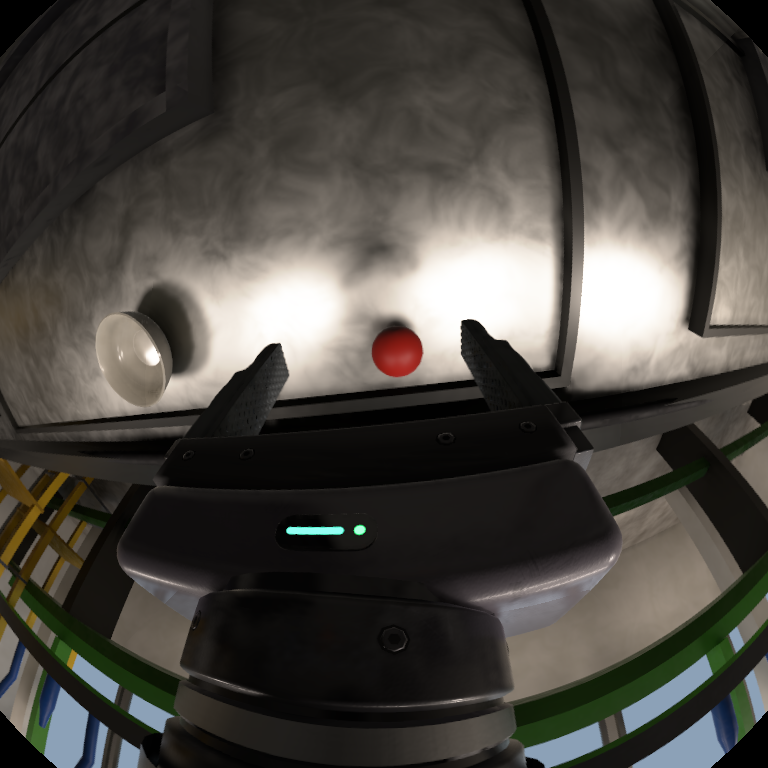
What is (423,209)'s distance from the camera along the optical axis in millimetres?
245

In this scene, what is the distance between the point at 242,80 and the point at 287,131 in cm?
8.9

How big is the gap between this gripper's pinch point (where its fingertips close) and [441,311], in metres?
0.14

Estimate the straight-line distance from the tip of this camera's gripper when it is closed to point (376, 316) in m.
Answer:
0.12

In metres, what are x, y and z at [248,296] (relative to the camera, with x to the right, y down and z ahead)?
(-0.140, -0.090, 0.284)

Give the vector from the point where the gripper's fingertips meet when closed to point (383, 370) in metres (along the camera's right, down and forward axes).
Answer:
(0.008, 0.010, 0.097)

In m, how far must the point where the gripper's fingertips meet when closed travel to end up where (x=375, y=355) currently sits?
0.09

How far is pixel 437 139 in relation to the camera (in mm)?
210

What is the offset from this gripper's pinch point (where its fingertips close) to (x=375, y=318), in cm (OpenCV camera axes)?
(0.0, -4.3, 11.4)

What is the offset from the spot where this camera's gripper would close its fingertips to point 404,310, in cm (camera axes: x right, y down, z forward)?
(2.8, -5.1, 11.0)

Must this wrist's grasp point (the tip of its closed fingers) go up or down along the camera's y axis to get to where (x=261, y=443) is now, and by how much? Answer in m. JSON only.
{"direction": "down", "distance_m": 0.038}

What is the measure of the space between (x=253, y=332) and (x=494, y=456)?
30.1 cm

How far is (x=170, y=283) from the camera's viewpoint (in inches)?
10.66

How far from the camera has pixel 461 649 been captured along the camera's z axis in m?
0.03

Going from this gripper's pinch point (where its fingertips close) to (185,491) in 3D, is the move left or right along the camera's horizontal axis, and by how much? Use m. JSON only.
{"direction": "left", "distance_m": 0.041}

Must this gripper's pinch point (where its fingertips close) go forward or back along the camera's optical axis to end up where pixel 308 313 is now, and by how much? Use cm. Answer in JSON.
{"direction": "forward", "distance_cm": 11.1}

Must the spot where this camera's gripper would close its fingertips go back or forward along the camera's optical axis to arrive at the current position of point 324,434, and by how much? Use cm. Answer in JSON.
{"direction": "back", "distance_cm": 10.8}

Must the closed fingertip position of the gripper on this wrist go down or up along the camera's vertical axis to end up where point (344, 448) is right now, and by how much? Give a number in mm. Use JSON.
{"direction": "down", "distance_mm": 37}

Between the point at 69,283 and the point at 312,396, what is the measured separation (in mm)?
417

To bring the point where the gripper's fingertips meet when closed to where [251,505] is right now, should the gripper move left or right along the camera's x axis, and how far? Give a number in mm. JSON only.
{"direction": "left", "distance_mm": 20}
